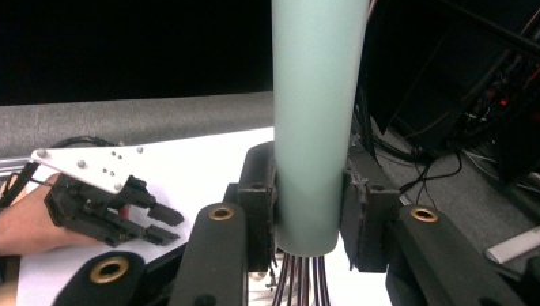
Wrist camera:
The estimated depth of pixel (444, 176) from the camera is 1.60 m.
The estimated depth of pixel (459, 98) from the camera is 1.31 m.
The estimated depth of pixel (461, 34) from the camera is 1.26 m.
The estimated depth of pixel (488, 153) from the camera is 1.83 m.
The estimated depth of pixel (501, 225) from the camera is 1.41 m.
